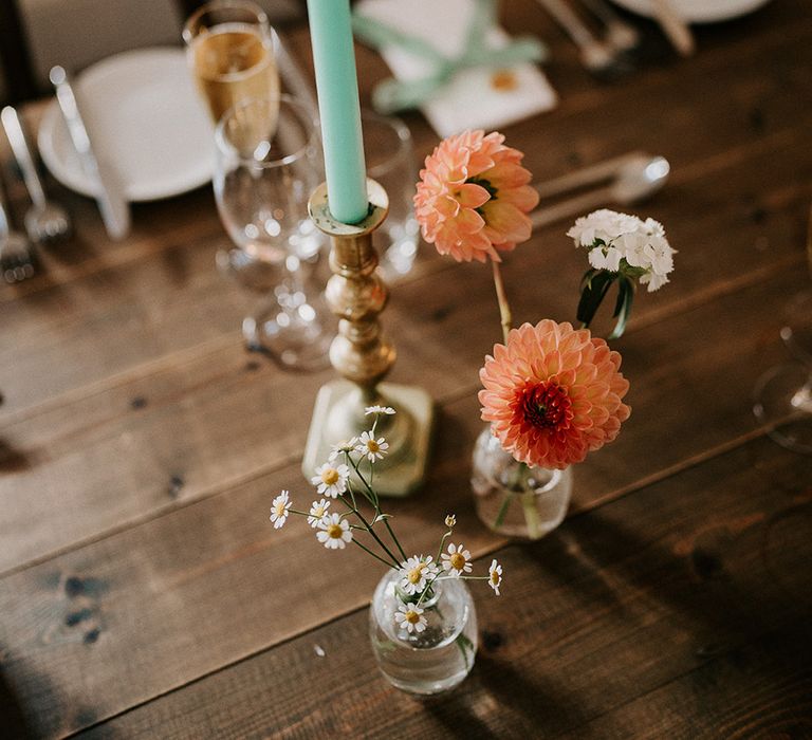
(1) How much distance separates the camera from the spot at pixel column 161, row 86 in millimetres?
Solution: 1126 mm.
(2) What distance is the small glass vase near column 426, row 646 from the camera at in millimetres?
Solution: 792 mm.
(3) Now find how far the brass candlestick holder near column 365, row 357 is from the silver knife near column 91, row 161. (in millimetres)
Solution: 327 mm.
(4) What is the distance between the camera and the wine glass near column 275, row 224 in millimetres?
Solution: 936 mm.
